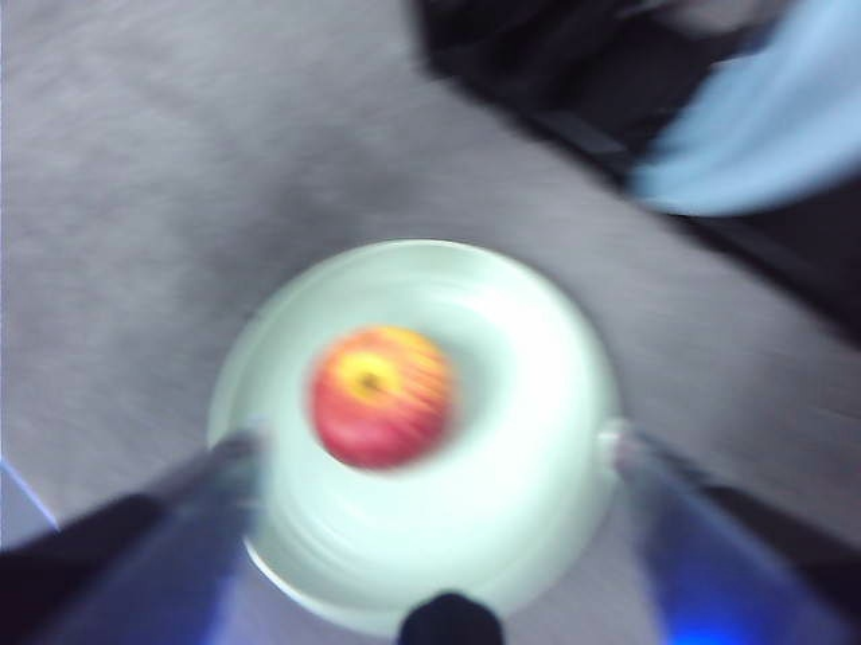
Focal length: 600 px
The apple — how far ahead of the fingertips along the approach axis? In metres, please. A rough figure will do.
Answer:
0.12
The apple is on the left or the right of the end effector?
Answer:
left
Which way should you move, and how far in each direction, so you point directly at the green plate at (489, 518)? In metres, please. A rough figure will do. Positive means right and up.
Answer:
0.02, -0.13
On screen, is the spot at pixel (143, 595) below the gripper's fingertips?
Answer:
yes
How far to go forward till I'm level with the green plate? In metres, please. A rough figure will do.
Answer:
0.13
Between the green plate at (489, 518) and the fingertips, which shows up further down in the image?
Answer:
the green plate at (489, 518)
